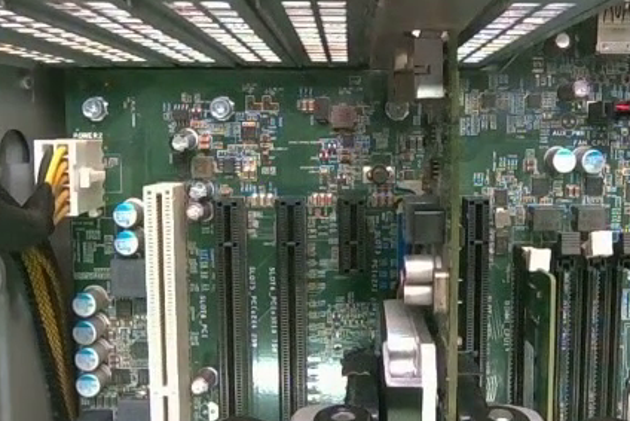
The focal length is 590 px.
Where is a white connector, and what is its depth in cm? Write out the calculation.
Location: (86, 165)
Edge pixels: (69, 139), (69, 216)
Apparent size = 216 - 139 = 77 px
True size ≈ 2.3 cm
Distance = focal length * true size / apparent size = 590 * 2.3 / 77 = 17.6 cm
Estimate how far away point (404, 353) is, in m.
0.122
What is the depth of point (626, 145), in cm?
20.2
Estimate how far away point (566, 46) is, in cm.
19.0
